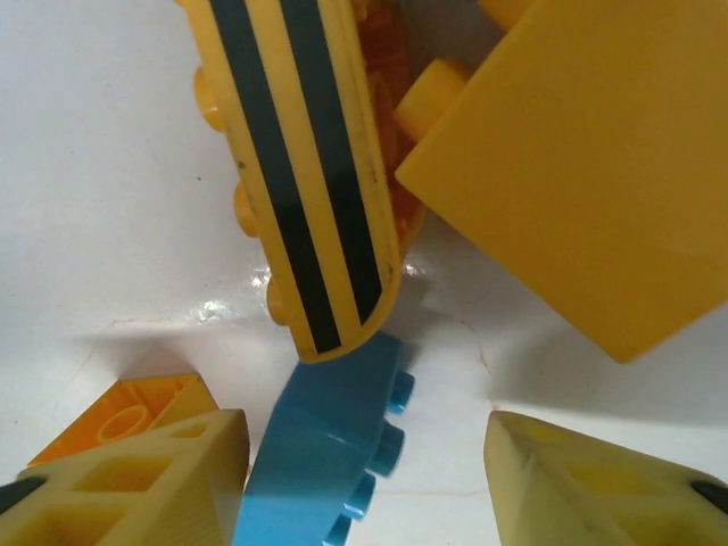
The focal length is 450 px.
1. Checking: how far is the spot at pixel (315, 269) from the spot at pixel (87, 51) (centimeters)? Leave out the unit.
7.0
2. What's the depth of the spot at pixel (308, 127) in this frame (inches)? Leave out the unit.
2.0
